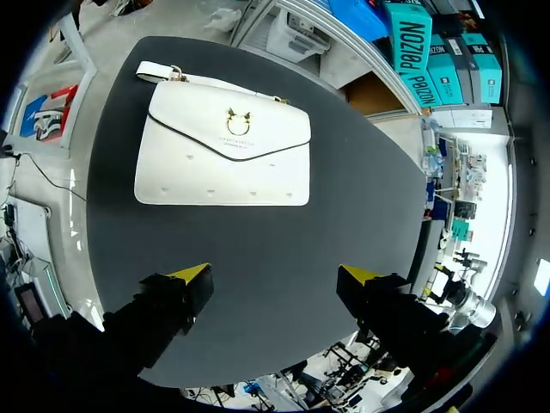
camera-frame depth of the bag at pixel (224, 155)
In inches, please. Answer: 6.7
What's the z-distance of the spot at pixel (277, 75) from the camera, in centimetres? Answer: 25.0
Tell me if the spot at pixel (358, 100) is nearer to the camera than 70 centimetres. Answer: no
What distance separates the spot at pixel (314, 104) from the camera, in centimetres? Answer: 29.4
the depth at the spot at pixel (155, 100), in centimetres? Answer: 12.6
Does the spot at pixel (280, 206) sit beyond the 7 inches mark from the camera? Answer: yes
